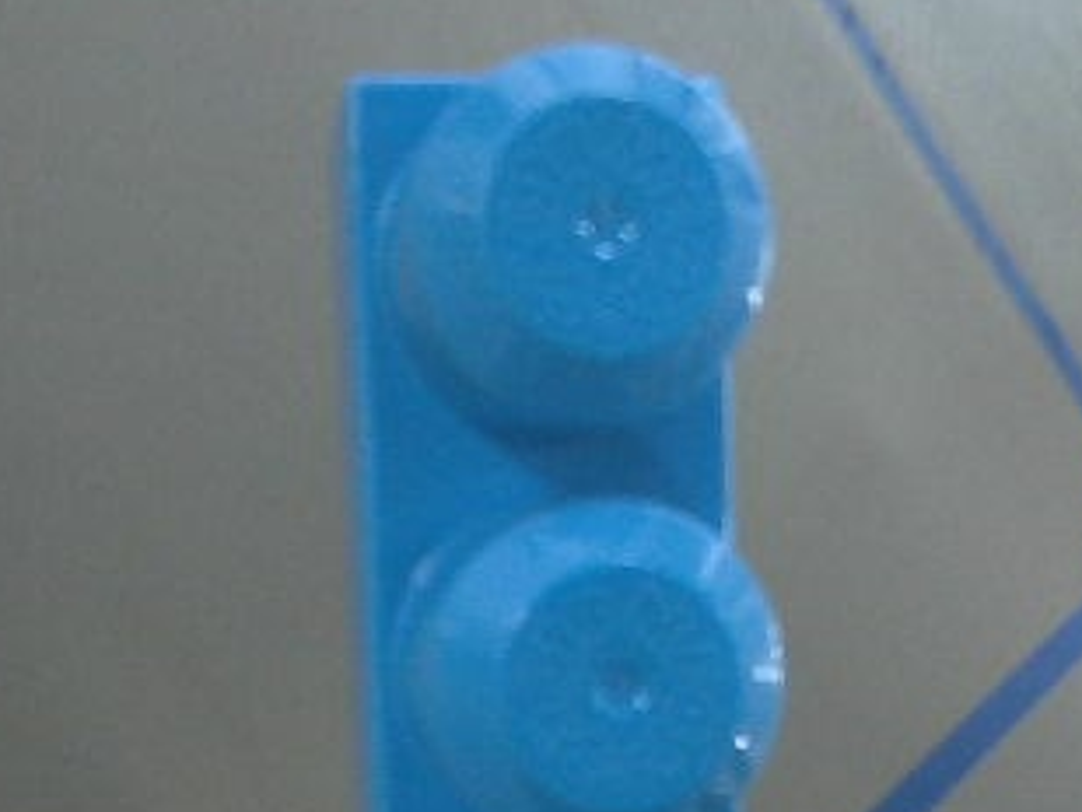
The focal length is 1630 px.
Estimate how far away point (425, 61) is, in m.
0.363
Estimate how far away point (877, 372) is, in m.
0.402
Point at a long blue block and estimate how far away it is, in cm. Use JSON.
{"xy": [562, 236], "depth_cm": 11.1}
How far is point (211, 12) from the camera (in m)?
0.338
